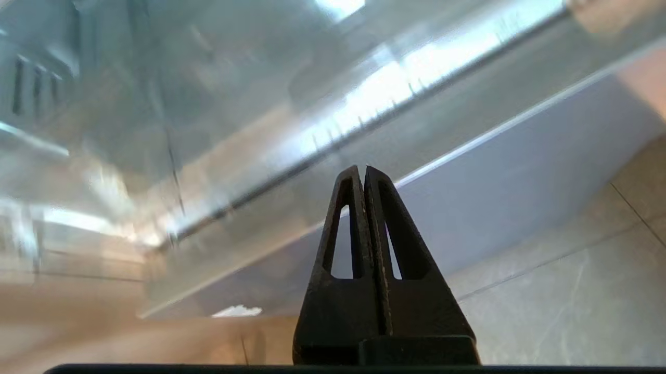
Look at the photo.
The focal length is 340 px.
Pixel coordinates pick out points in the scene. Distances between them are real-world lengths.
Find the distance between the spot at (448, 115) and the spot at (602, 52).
Roughly 120 mm
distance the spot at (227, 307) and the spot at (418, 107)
Roughly 332 mm
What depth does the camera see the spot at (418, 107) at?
Roughly 300 mm
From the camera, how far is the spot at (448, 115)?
Roughly 288 mm
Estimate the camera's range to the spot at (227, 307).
Roughly 427 mm
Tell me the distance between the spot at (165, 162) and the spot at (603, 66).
Roughly 375 mm
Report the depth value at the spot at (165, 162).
Roughly 314 mm
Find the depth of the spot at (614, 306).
Roughly 817 mm
